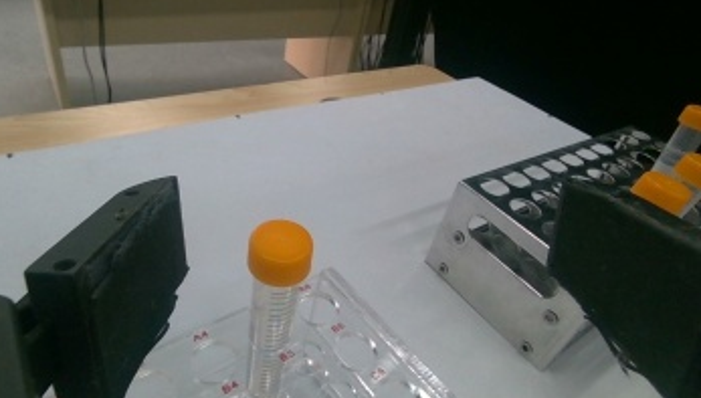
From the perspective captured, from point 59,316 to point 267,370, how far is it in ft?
0.357

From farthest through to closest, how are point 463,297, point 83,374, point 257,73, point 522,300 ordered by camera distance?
point 257,73
point 463,297
point 522,300
point 83,374

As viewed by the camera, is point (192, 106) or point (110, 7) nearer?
point (192, 106)

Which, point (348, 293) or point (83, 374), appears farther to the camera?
point (348, 293)

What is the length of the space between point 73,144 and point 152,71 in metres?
1.849

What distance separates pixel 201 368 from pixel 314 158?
0.889 ft

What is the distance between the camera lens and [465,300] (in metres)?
0.301

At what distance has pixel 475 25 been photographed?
4.586 ft

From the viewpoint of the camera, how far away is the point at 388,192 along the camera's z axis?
1.261 ft

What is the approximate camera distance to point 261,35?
1.613 m

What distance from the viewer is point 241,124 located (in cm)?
42.7

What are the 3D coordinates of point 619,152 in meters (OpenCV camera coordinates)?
(0.213, -0.037, 0.362)

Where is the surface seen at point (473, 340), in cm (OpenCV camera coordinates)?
(7.5, 8.7, 27.8)

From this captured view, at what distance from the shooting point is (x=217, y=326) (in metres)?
0.165

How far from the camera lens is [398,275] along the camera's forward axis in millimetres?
308

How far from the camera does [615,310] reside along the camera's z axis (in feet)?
0.282

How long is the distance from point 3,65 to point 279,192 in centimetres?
215.6
